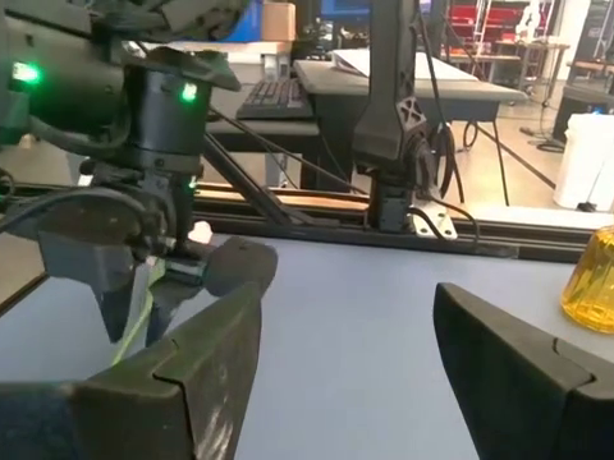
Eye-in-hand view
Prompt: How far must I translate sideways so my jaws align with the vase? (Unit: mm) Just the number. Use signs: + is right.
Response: 263

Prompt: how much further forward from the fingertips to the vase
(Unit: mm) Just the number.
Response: 240

